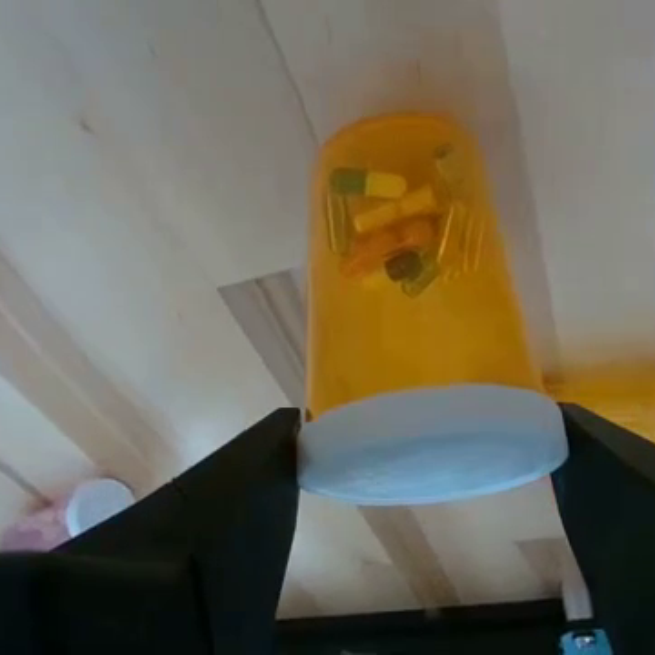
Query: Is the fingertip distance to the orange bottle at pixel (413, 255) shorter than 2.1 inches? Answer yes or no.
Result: Yes
